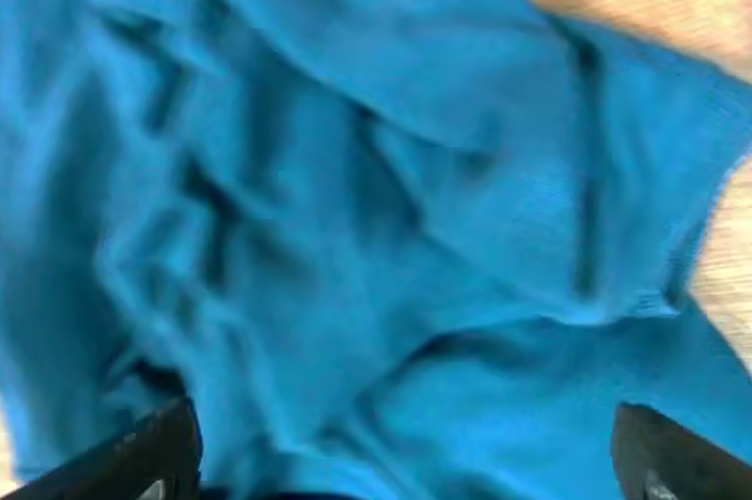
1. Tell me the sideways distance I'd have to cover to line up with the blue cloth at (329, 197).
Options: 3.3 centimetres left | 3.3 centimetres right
3.3 centimetres left
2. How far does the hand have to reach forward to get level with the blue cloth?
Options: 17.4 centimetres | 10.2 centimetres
10.2 centimetres
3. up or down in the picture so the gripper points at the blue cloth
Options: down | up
up
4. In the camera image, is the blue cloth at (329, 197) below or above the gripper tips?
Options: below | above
above
